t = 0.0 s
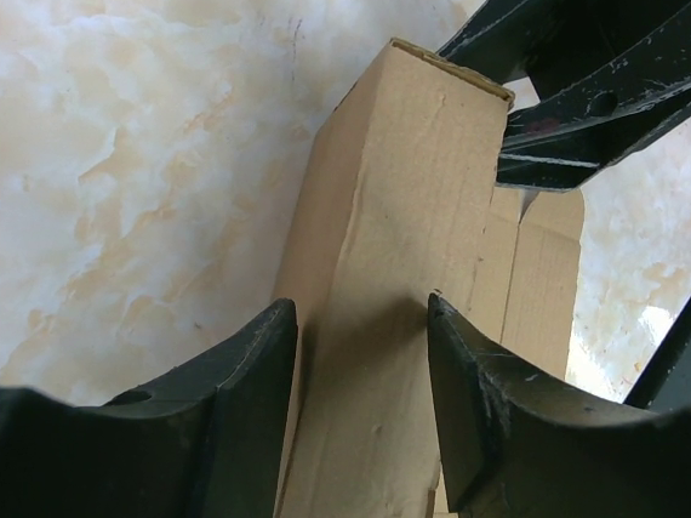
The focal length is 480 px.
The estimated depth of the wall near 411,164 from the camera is 15.2 centimeters.
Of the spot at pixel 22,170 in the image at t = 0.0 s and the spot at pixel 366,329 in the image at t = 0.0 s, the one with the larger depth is the spot at pixel 22,170 in the image at t = 0.0 s.
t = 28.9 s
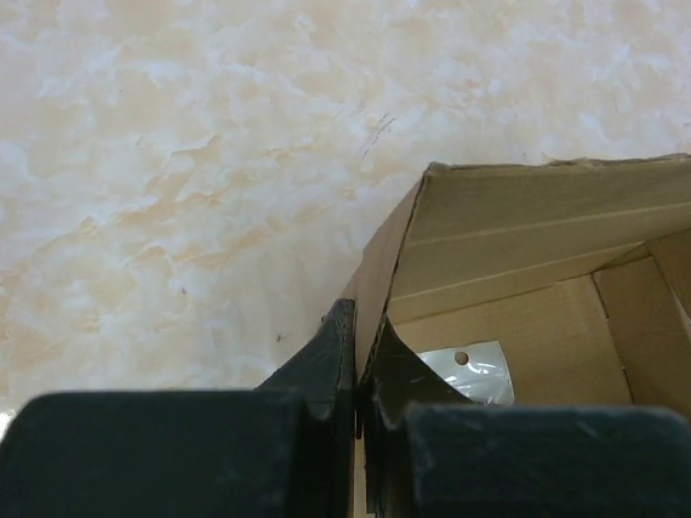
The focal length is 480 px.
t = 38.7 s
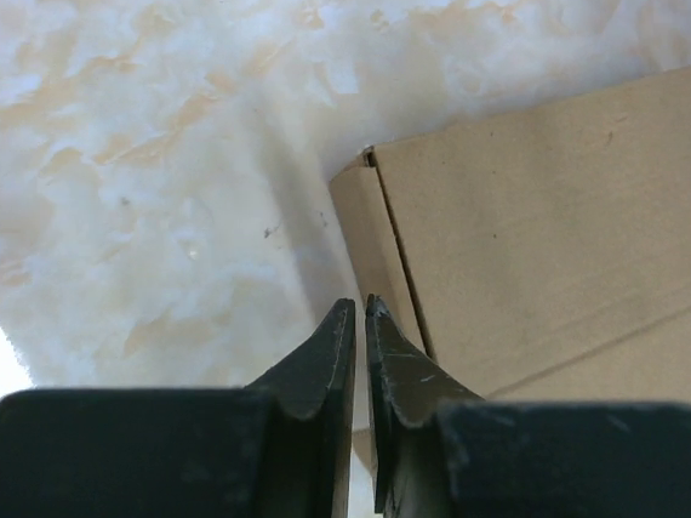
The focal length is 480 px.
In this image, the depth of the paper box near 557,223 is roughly 16.3 centimeters.
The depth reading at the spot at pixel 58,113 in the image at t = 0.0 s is 19.0 centimeters.
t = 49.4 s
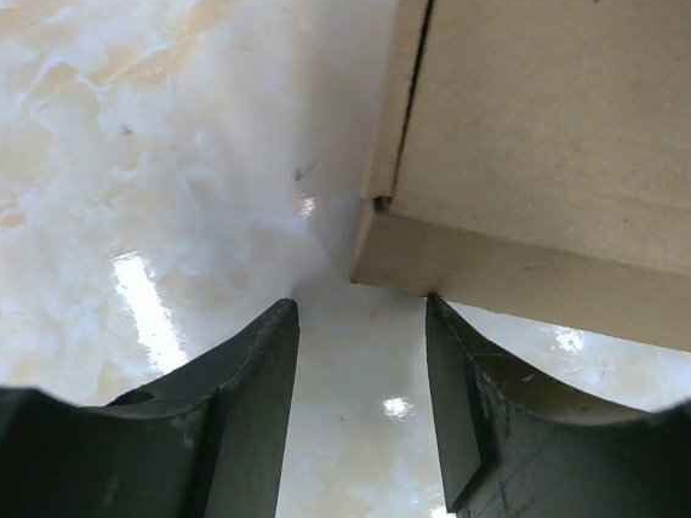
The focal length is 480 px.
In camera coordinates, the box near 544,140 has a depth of 9.5 centimeters.
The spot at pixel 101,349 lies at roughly 15.6 centimeters from the camera.
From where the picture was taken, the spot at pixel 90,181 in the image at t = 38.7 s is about 17.5 centimeters away.
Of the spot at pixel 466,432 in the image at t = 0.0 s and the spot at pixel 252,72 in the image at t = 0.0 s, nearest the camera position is the spot at pixel 466,432 in the image at t = 0.0 s.
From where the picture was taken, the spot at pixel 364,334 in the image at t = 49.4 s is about 15.7 centimeters away.
